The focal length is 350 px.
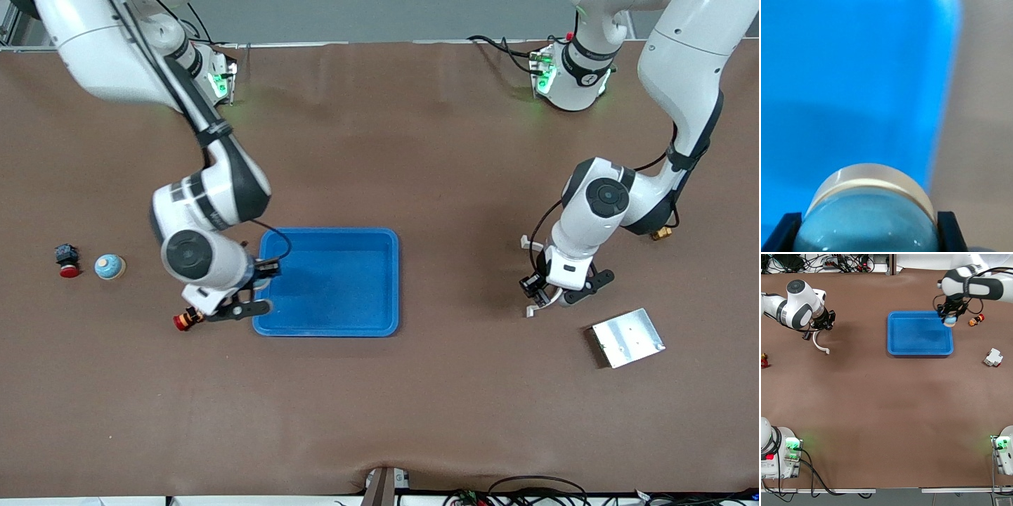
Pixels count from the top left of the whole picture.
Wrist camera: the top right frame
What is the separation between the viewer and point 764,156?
0.259m

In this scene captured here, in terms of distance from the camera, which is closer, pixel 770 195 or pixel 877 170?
pixel 877 170

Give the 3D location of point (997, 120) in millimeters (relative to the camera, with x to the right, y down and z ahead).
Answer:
(80, -4, 249)

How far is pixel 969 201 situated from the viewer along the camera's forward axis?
0.277 meters

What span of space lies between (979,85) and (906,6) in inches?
2.94

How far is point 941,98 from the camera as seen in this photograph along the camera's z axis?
209 mm

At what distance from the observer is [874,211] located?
5.07 inches

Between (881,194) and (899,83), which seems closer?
(881,194)

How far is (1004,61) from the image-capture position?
0.232 m

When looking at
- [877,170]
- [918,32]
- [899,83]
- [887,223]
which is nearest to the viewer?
[887,223]

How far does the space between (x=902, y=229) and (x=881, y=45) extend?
0.134 metres

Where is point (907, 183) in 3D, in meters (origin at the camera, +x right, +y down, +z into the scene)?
(0.009, 0.024, 0.149)

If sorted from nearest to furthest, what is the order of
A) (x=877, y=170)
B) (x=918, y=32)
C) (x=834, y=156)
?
(x=877, y=170), (x=918, y=32), (x=834, y=156)

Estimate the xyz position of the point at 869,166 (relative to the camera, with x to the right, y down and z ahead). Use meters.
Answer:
(-0.007, 0.017, 0.155)

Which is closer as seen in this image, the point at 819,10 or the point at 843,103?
the point at 819,10

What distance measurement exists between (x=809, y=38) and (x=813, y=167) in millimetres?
96

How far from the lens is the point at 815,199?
0.148 meters

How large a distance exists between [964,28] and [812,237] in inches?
6.36

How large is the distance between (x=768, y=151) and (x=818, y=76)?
7.1cm

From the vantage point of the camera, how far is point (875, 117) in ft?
0.800

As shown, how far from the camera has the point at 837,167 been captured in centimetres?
26.0

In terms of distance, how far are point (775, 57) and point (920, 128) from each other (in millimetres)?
108

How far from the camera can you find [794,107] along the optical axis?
0.243 meters
